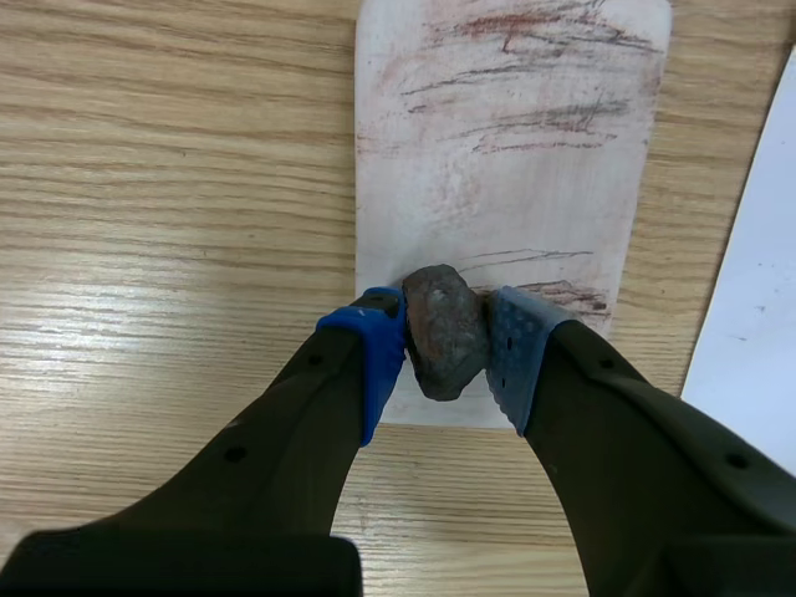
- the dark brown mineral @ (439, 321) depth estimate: 11.7 cm.
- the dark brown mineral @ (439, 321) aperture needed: 1.9 cm.
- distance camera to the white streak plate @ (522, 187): 9.9 cm.
